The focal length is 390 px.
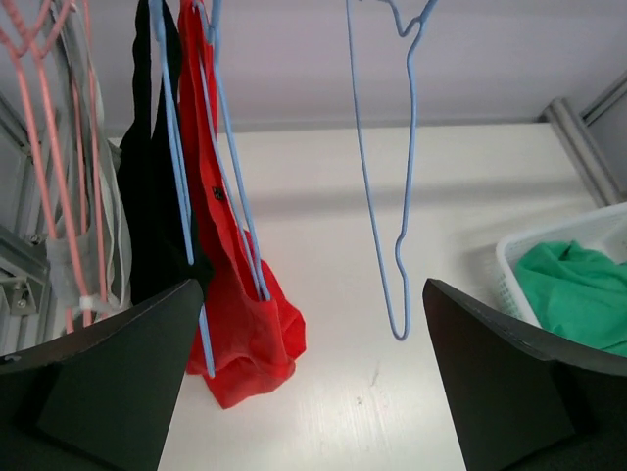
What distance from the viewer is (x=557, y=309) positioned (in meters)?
0.567

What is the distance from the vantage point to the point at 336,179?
2.354 feet

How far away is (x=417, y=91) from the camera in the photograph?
0.758 m

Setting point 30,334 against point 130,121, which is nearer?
point 30,334

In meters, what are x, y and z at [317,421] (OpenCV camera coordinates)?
(0.003, 0.253, 0.540)

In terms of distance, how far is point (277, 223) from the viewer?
66.2 cm

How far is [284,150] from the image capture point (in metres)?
0.728

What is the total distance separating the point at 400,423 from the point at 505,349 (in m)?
0.532

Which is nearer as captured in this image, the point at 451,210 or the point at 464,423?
the point at 464,423

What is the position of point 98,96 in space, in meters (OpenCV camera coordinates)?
(-0.209, -0.139, 0.366)

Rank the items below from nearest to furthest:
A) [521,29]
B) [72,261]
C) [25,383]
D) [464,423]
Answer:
[25,383] → [464,423] → [72,261] → [521,29]

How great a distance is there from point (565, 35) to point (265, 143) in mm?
585

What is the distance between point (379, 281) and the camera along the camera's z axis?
0.643 meters

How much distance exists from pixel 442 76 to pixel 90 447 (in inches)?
31.47

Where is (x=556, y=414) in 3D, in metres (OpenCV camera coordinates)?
(0.043, 0.031, 0.067)

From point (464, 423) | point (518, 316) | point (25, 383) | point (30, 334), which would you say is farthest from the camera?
point (518, 316)

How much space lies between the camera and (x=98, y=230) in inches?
12.01

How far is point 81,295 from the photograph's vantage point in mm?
244

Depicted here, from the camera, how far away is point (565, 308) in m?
0.567

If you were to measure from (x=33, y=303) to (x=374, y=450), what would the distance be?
1.664 feet

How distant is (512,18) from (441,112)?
0.715 ft

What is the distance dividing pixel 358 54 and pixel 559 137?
1.695ft

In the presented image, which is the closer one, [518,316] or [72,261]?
[72,261]
